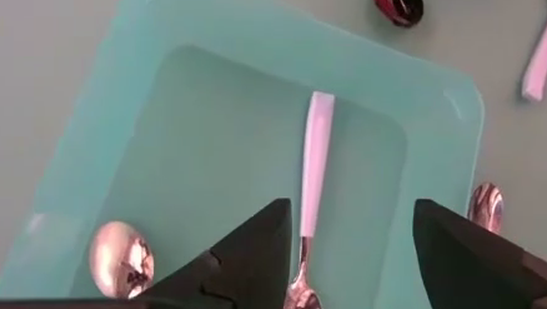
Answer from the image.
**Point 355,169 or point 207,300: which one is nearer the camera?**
Point 207,300.

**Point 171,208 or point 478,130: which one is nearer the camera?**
Point 478,130.

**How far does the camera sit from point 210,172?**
9.5 inches.

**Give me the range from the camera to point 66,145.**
9.1 inches.

